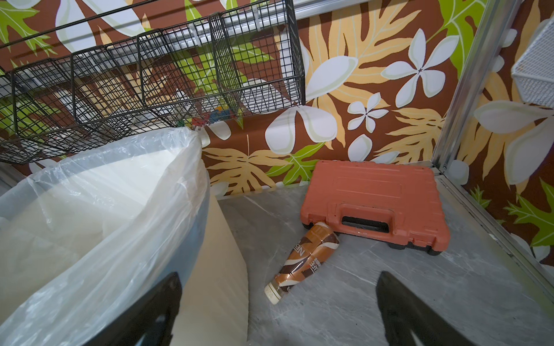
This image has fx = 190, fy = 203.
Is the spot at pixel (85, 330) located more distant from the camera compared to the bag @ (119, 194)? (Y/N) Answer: N
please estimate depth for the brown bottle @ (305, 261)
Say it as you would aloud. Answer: Thirty-five centimetres
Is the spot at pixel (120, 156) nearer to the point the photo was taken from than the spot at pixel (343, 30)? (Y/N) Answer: Y
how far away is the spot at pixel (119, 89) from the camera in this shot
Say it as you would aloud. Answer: Forty-three centimetres
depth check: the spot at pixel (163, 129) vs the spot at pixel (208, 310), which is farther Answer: The spot at pixel (163, 129)
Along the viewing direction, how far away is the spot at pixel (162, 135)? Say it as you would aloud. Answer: Twenty-seven centimetres
